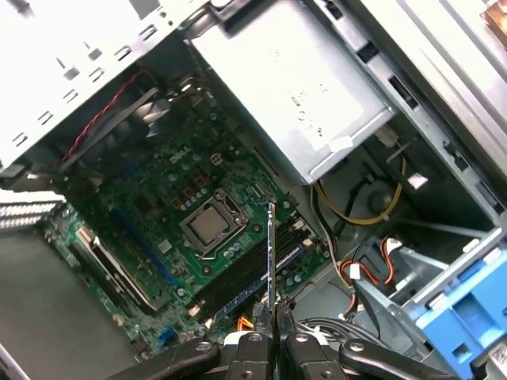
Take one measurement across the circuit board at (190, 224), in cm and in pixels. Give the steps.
Actual size ≈ 24.4 cm
Opposite edges: (92, 290), (268, 172)
Apparent size = √((268 - 92)² + (290 - 172)²) = 212 px
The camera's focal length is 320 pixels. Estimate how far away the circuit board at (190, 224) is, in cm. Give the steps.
Depth = focal length · actual size / apparent size = 320 · 24.4 / 212 = 36.8 cm
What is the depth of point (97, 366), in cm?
30.0
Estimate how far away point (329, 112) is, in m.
0.218
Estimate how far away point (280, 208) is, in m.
0.360
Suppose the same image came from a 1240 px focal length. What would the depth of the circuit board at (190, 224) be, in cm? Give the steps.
Depth = focal length · actual size / apparent size = 1240 · 24.4 / 212 = 142.7 cm
